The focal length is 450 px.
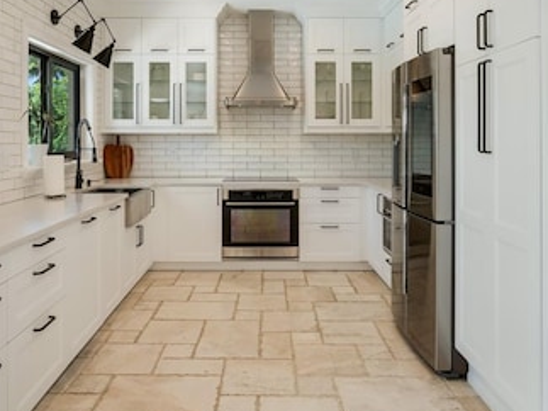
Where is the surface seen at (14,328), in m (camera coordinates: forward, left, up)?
(1.84, 1.04, -0.48)

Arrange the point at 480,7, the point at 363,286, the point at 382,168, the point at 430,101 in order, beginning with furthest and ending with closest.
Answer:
the point at 382,168, the point at 363,286, the point at 430,101, the point at 480,7

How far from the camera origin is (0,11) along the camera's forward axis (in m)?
2.52

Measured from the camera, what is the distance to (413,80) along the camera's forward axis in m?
2.59

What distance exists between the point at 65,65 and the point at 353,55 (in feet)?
9.25

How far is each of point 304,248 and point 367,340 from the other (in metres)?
1.58

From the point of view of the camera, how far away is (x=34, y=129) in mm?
3250

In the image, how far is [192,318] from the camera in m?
3.33

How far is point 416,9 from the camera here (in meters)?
2.76

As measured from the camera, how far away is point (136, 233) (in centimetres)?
383

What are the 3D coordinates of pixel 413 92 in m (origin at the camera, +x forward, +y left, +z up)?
(2.62, -0.82, 0.68)

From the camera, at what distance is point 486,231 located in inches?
83.9

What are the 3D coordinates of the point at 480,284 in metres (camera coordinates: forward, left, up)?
(2.22, -0.97, -0.35)

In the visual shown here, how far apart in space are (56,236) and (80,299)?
539 millimetres

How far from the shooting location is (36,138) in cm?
328

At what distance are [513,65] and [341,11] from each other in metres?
3.01

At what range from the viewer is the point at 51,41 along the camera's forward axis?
3.19 m

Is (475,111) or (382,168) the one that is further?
(382,168)

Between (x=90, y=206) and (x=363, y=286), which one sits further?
(x=363, y=286)

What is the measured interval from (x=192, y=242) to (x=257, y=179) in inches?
37.9

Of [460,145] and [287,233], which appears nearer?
[460,145]

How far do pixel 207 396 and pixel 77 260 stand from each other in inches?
39.3

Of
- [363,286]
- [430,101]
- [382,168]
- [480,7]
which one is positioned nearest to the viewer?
[480,7]
